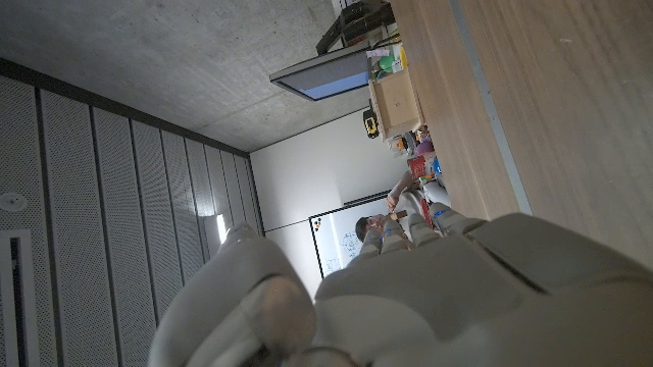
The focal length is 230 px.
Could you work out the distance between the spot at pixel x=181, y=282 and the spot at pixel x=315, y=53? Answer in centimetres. 164 cm
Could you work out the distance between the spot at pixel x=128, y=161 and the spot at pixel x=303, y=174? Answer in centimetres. 141 cm
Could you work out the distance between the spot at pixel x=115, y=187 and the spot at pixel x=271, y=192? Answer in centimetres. 136 cm
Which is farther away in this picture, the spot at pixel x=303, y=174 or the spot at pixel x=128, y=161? the spot at pixel x=303, y=174
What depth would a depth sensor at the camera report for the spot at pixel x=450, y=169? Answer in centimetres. 43 cm
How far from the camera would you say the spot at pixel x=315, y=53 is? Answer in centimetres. 145 cm
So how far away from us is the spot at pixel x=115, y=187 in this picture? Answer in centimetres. 129 cm
